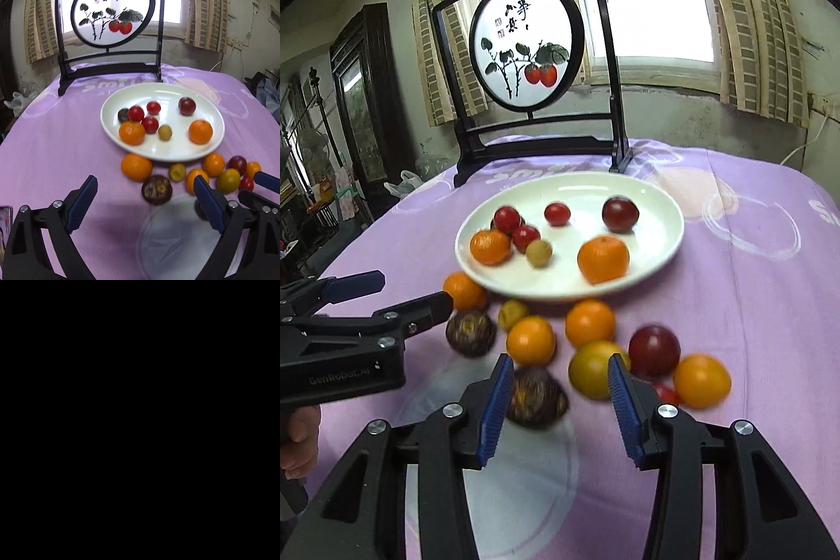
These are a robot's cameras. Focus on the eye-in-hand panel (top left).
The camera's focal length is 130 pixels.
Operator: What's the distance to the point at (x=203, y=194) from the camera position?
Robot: Looks like 8.9 centimeters.
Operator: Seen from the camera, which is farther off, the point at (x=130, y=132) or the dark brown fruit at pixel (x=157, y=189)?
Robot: I'd go with the point at (x=130, y=132).
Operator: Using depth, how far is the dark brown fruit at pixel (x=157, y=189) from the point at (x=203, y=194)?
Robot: I get 7.8 centimeters.
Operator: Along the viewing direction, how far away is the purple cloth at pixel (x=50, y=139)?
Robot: The camera is 24.0 centimeters from the purple cloth at pixel (x=50, y=139).
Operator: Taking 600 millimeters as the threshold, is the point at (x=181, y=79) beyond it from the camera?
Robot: Nope
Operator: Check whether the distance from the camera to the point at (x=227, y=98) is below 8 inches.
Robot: Nope
